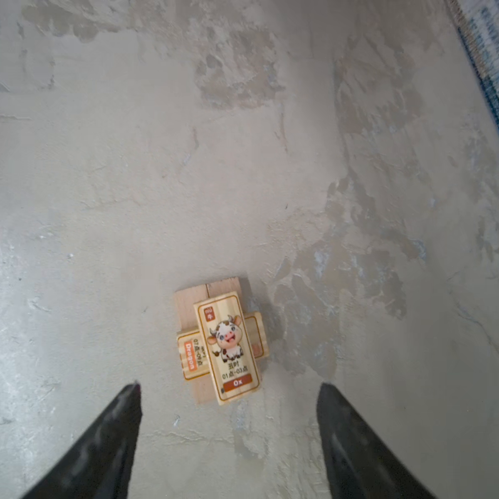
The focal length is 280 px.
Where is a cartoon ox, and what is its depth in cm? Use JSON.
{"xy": [227, 335], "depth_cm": 17.8}
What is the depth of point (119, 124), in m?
0.228
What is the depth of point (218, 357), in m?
0.175
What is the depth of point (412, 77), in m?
0.289
